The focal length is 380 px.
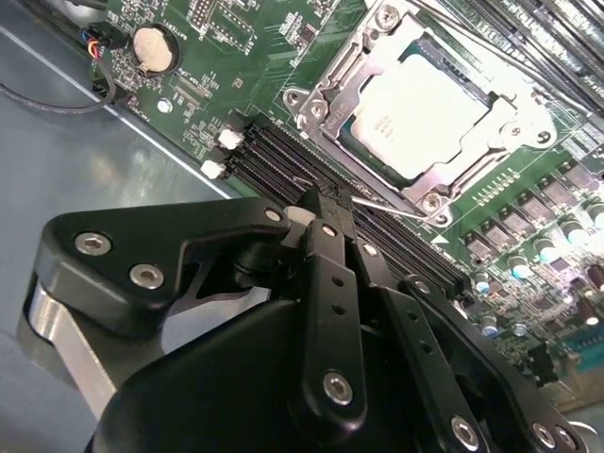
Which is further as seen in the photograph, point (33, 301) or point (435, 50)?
point (435, 50)

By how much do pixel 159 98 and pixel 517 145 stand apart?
0.172 meters

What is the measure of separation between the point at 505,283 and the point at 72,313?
0.200 metres

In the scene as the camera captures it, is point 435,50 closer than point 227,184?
Yes

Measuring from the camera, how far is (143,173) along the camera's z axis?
0.609 feet

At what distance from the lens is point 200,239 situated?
8.7cm

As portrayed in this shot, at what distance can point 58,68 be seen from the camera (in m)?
0.192

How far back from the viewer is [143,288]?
67mm

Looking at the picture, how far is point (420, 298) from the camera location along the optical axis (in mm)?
111

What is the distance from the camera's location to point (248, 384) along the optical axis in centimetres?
6.3

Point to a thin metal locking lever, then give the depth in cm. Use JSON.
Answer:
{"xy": [378, 205], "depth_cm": 19.2}

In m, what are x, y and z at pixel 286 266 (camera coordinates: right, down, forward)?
(-0.004, 0.013, 0.113)

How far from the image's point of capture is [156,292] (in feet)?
0.222

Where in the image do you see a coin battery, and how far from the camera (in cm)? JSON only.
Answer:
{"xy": [156, 49], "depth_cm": 17.3}

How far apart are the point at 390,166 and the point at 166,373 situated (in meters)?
0.139

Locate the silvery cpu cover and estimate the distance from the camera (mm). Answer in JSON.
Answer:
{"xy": [514, 112], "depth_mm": 148}

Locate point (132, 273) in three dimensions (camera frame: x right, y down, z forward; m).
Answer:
(-0.031, 0.009, 0.068)

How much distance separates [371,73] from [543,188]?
90mm

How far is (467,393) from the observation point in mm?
96

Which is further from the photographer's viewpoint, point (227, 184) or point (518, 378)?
point (227, 184)
